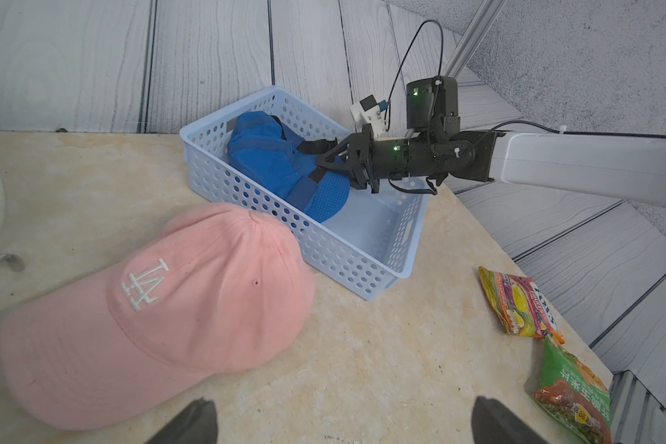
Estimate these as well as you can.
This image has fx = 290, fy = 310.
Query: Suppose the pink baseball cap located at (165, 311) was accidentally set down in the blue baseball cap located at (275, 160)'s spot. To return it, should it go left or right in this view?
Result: Left.
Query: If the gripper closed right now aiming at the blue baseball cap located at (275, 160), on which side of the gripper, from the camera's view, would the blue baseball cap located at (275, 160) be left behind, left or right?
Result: Left.
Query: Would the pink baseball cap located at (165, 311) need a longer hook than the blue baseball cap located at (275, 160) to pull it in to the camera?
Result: No.
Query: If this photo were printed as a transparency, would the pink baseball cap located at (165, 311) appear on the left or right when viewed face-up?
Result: Left.
